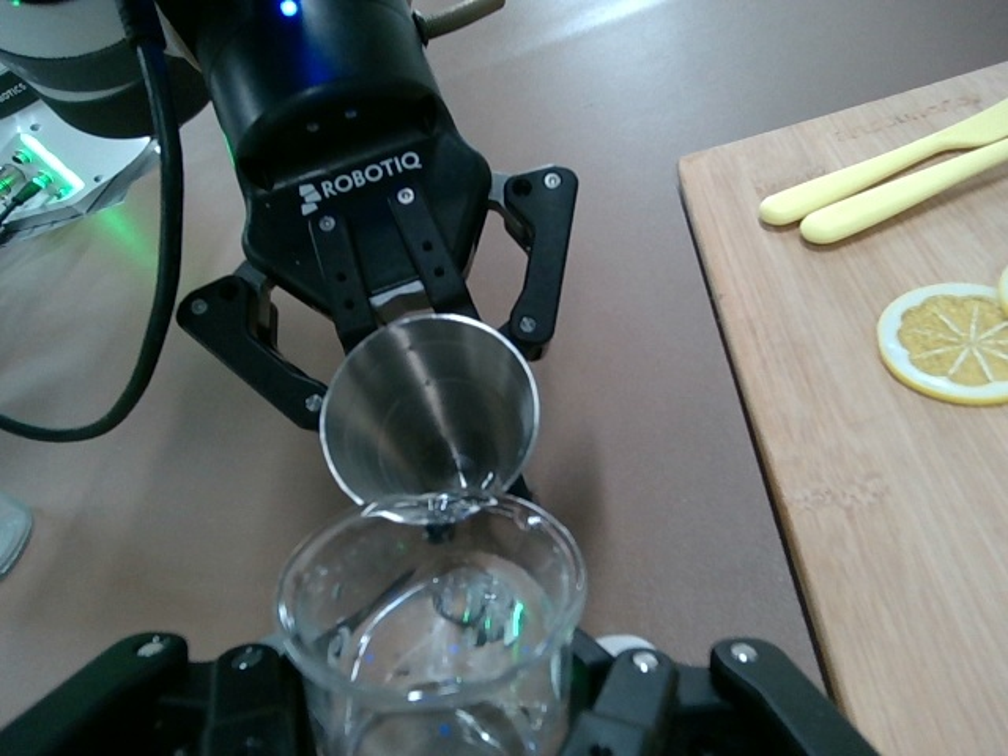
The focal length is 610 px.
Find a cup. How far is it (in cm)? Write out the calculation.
Pixel: (429, 633)
Endpoints: (279, 624), (575, 624)
Apparent size = 575 − 279 = 296 px
Physical size ≈ 5.4 cm
Depth = focal length × physical size / apparent size = 610 × 5.4 / 296 = 11.1 cm
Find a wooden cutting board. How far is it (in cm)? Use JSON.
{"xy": [887, 476], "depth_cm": 21.3}
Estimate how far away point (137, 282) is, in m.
0.570
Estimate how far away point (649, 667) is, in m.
0.107
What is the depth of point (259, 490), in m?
0.341
